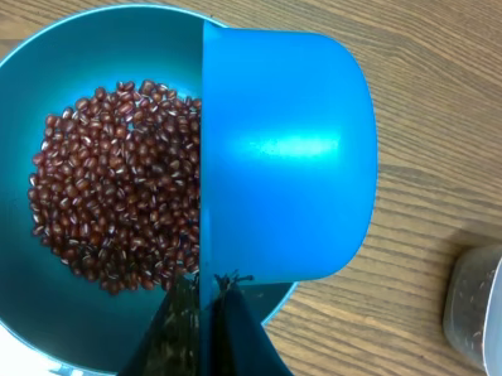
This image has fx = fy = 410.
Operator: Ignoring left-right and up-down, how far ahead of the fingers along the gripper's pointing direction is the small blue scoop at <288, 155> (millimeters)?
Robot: 12 mm
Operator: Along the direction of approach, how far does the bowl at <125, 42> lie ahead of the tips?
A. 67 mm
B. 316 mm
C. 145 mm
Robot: C
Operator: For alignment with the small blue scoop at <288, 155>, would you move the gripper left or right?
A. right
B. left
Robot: A
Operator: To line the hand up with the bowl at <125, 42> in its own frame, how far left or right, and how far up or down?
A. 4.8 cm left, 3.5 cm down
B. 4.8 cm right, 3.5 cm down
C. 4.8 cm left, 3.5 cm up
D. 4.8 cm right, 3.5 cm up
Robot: C
